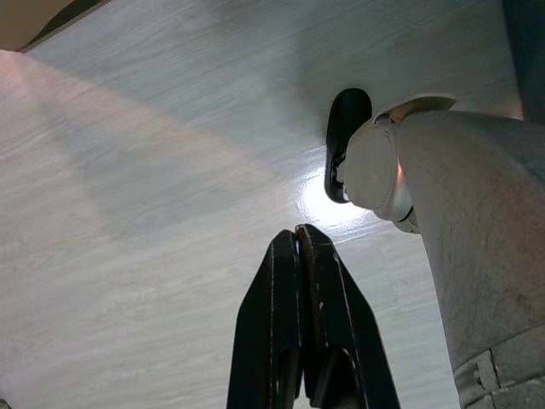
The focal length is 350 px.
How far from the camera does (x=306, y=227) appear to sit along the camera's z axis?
0.098 m

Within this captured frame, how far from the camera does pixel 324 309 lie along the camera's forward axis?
0.069m

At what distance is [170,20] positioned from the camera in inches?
22.23

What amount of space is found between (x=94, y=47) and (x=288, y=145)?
1.220 feet

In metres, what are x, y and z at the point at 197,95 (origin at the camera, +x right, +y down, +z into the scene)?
(-0.132, -0.186, 0.595)

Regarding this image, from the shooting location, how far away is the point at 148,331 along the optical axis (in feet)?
2.447

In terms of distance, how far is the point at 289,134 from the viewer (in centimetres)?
59.9

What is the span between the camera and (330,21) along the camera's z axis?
546 millimetres

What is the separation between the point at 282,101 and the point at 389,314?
44.6 cm

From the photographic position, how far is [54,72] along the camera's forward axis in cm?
60.0

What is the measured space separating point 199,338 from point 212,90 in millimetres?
506

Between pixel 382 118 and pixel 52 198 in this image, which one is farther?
pixel 52 198

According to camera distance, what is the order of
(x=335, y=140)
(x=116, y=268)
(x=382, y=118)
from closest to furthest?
(x=382, y=118) < (x=335, y=140) < (x=116, y=268)

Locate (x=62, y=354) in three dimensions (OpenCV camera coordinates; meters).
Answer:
(-0.490, 0.352, 0.797)

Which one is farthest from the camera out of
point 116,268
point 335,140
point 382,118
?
point 116,268

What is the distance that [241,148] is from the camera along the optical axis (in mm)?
605

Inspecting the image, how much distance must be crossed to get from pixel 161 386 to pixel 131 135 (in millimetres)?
566

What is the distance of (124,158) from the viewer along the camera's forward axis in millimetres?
629

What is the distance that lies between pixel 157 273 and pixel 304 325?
2.252 feet

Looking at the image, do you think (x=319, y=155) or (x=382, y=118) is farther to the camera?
(x=319, y=155)

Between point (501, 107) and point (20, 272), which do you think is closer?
point (501, 107)

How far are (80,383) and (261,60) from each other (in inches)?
32.78

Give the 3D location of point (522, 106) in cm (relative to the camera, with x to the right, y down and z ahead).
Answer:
(40.0, -15.7, 54.8)
